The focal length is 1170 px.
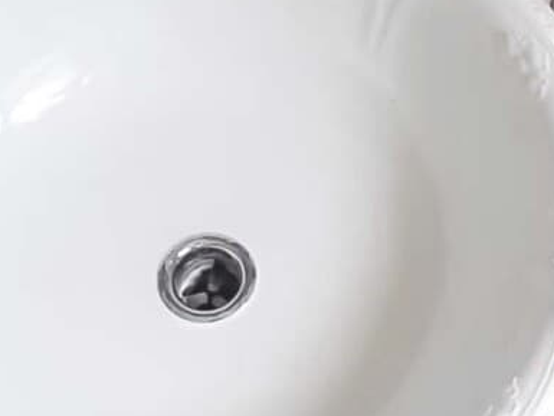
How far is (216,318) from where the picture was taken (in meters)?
0.61

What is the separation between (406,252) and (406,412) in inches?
3.6

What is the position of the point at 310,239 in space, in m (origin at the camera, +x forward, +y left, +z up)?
(0.63, -0.02, -0.02)

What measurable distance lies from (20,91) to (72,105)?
0.03 meters

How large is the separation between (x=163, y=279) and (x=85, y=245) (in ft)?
0.15

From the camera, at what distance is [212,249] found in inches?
24.8

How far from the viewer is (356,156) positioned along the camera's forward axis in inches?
25.4

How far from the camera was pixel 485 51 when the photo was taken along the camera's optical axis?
59 centimetres

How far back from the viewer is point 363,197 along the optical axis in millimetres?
633

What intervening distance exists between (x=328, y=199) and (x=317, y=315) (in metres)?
0.07

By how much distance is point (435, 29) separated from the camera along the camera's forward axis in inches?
24.3

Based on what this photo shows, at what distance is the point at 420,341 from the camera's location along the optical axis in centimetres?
58

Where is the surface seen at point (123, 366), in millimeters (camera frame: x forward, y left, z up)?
(595, 77, -80)

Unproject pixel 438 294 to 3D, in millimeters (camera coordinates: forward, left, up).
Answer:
(595, -83, -44)

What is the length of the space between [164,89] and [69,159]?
0.22ft

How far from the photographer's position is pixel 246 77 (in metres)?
0.67

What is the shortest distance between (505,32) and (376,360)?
177 millimetres

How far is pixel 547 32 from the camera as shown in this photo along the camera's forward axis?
0.57m
